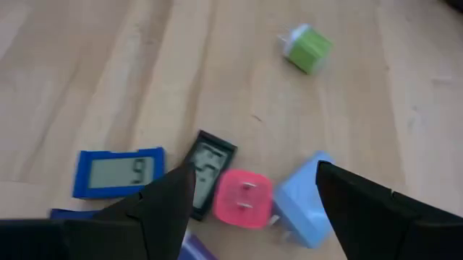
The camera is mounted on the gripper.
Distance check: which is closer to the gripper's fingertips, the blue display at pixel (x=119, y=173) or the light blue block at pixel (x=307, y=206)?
the light blue block
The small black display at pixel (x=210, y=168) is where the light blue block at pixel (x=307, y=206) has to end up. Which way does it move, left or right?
left
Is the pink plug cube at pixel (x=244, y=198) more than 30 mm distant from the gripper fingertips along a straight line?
yes
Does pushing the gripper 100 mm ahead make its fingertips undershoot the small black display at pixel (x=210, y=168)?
no
